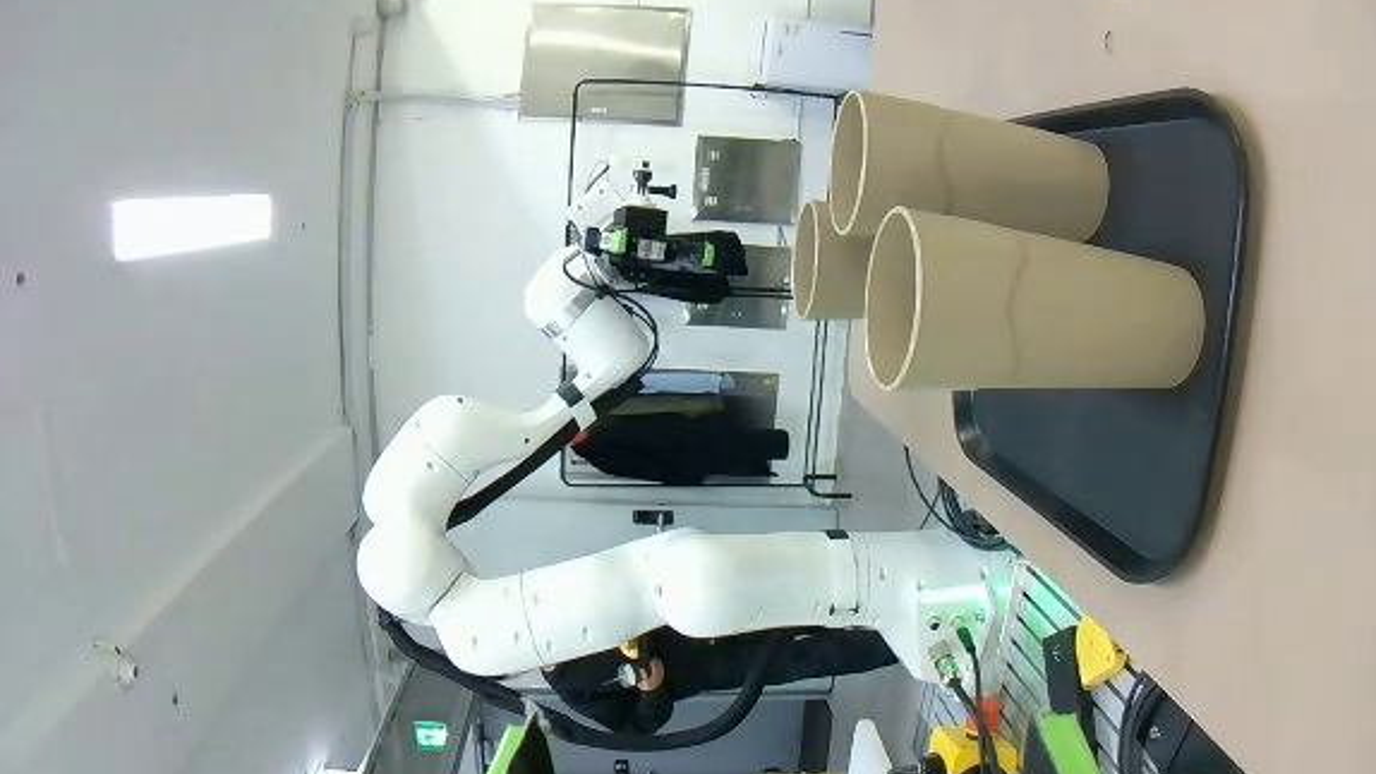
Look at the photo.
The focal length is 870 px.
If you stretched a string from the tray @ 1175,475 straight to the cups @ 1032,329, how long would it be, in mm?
Approximately 119 mm.
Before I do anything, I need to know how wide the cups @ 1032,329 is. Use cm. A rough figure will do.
Approximately 7 cm.
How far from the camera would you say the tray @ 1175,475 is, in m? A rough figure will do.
Approximately 0.42 m.
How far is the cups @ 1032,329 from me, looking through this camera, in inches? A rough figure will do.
Approximately 15 in.
